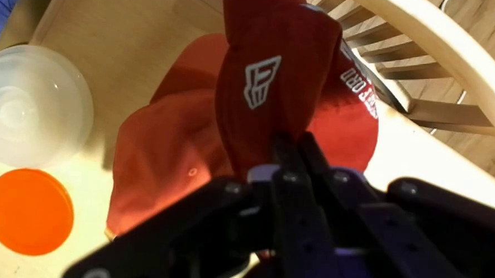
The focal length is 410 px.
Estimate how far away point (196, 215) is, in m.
0.11
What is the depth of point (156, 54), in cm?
64.0
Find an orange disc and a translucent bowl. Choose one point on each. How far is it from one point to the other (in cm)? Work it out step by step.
Orange disc: pixel (28, 202), depth ≈ 70.0 cm
Translucent bowl: pixel (28, 111), depth ≈ 62.2 cm
Gap across the image ≈ 15.9 cm
Depth gap = 70.0 - 62.2 = 7.8 cm
Total distance = √(gap across the image² + depth gap²) = √(15.9² + 7.8²) = 17.7 cm
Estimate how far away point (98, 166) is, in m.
0.69
